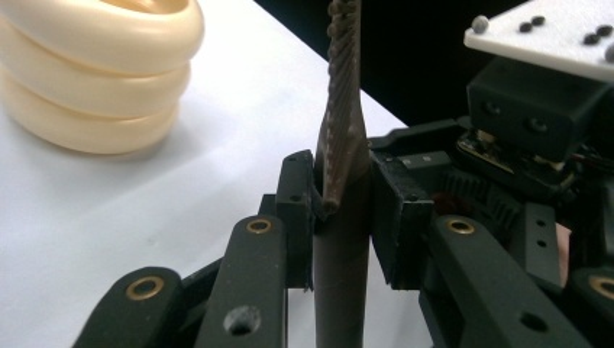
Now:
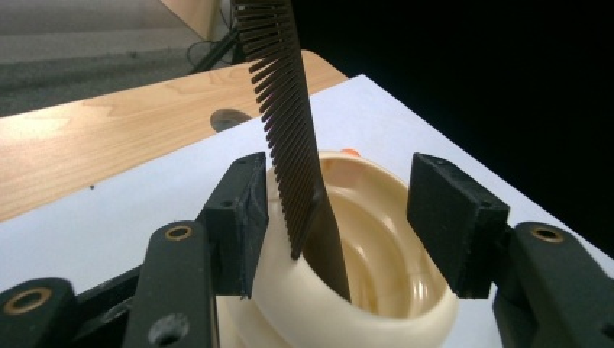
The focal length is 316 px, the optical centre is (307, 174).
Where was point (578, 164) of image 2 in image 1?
[453, 108]
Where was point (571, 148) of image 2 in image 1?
[447, 94]
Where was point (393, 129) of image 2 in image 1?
[261, 34]
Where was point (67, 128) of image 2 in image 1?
out of view
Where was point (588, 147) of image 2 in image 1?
[459, 92]
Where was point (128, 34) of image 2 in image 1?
out of view
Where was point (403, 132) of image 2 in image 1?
[271, 38]
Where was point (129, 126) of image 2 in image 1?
out of view
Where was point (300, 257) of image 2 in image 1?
moved
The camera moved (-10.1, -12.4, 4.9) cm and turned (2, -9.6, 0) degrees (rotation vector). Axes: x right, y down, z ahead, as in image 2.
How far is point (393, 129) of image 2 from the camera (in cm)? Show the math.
Match in image 1: (261, 34)
Lens distortion: small
With the camera's turn undone = (261, 34) rotated by (-2, 9.6, 0) degrees = (315, 48)
Disparity in y = 48 - 129 = -81 px
Pixels from centre = 48 - 174 = -126 px
Depth = (focal length · move down - pixels from centre · move ahead) / disparity = (316 · (-12.4) - (-126) · 4.9) / (-81) = (-3918.4 - (-617.4)) / (-81) = -3301 / (-81) = 40.8 cm
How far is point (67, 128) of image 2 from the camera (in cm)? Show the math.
Match in image 1: out of view, so can't triangulate
Depth ≈ 25.2 cm
